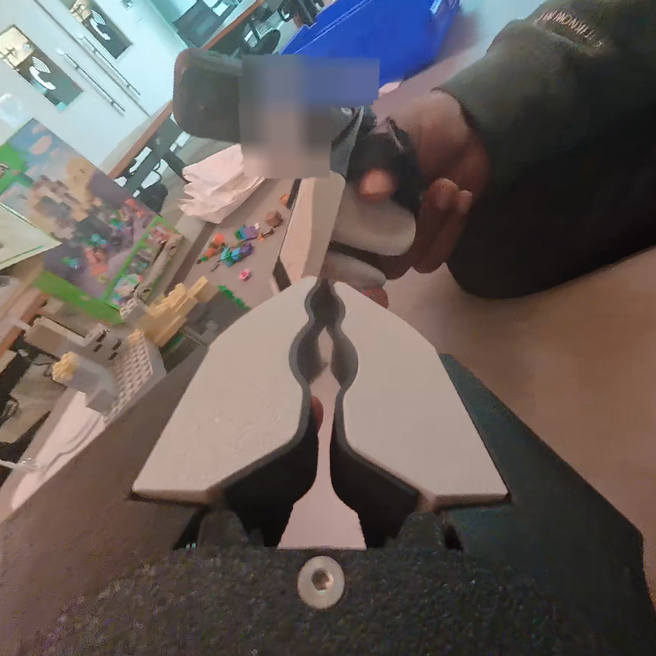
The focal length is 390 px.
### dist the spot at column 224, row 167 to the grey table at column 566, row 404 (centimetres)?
67.2

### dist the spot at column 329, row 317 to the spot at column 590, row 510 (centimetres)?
7.9

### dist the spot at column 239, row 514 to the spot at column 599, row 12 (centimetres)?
30.3

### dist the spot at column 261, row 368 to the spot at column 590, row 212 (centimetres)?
22.7

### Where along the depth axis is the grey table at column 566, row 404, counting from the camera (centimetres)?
19.5

